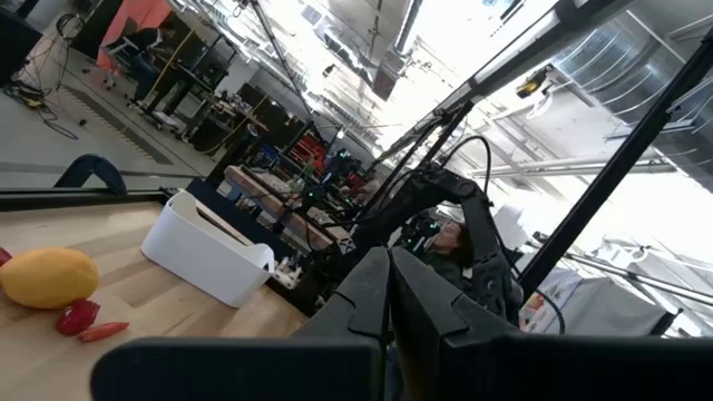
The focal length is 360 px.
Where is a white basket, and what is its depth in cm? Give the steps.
Location: (224, 266)
Endpoints: (158, 218), (259, 286)
Size in the image = sqrt((259 - 158)**2 + (286 - 218)**2) = 122 px
Actual size ~ 17.9 cm
Depth = focal length * actual size / size in the image = 360 * 17.9 / 122 = 52.8 cm
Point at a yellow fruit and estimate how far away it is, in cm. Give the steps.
Location: (50, 274)
Endpoints: (49, 248), (49, 307)
Size in the image = 307 - 248 = 59 px
Actual size ~ 5.3 cm
Depth = focal length * actual size / size in the image = 360 * 5.3 / 59 = 32.3 cm
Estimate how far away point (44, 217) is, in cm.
44.5
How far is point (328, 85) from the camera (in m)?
5.052
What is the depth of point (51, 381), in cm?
28.2
